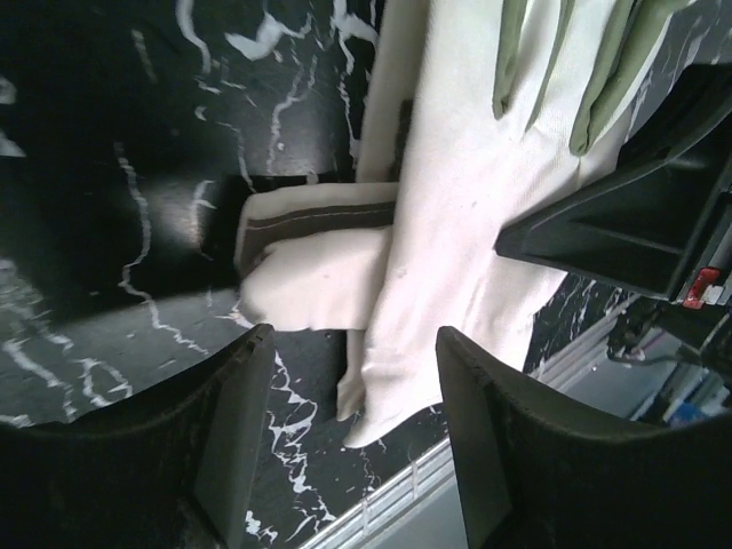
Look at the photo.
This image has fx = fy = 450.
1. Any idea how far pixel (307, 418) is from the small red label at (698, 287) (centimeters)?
19.2 centimetres
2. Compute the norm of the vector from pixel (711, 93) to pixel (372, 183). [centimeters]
15.0 centimetres
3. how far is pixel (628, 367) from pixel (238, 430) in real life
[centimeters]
68.7 centimetres
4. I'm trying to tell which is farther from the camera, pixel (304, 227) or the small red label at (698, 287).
the small red label at (698, 287)
